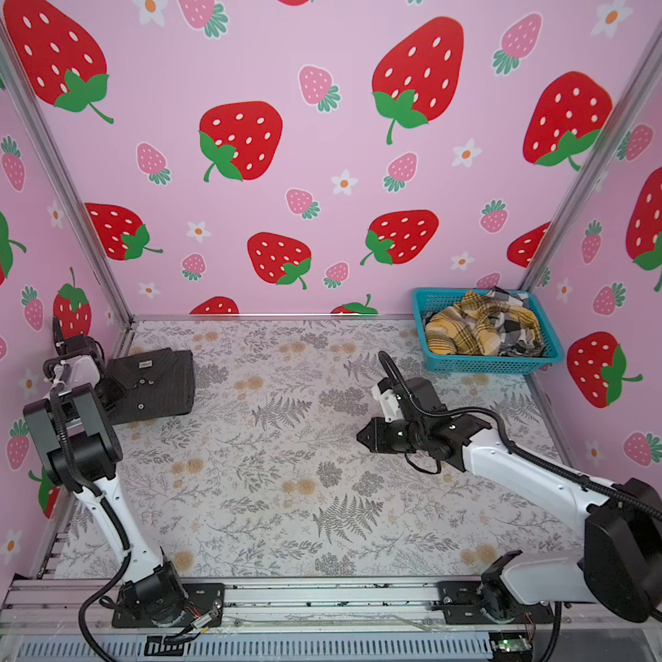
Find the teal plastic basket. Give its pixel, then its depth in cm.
(440, 363), 105.5 cm
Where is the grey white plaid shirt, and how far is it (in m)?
(515, 339), 1.015 m
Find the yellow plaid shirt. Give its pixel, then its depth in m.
(464, 328), 1.056 m
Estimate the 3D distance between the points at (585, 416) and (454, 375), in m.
0.304
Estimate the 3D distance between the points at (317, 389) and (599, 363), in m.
0.648
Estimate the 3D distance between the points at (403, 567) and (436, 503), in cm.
15.6
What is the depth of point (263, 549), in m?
0.822
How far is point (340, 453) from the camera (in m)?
0.952
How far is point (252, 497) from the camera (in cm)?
88.8
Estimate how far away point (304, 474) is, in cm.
92.0
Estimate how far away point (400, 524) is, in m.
0.853
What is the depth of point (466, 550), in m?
0.820
